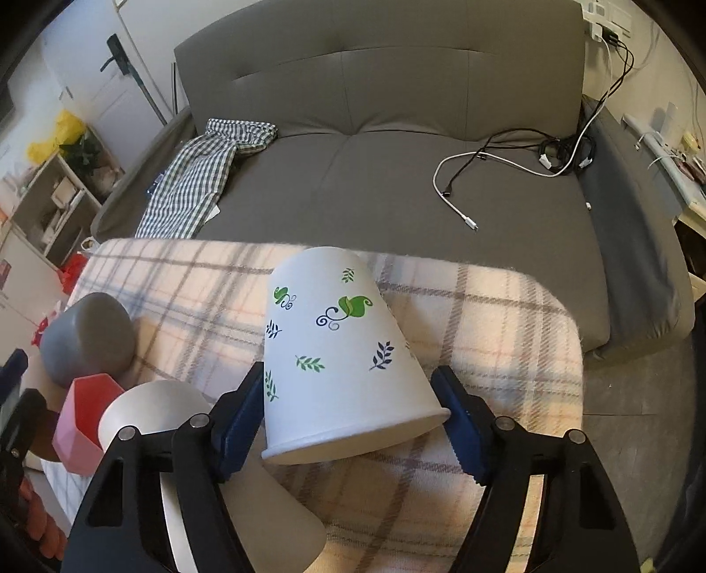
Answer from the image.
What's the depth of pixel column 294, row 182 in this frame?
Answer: 0.55 metres
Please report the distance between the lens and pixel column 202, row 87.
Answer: 0.57 metres
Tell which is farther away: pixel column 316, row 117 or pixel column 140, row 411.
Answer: Pixel column 316, row 117
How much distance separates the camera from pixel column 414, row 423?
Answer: 0.07 metres
